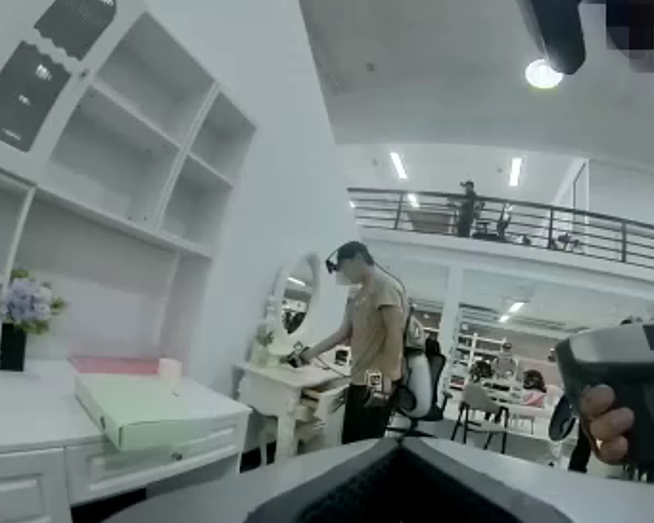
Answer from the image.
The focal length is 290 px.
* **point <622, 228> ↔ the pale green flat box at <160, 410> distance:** 5.71 m
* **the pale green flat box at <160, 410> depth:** 0.69 m
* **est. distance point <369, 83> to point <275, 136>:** 3.98 m
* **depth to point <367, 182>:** 5.71 m
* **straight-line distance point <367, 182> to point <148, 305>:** 5.07 m
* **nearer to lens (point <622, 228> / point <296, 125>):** point <296, 125>
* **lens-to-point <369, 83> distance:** 4.78 m
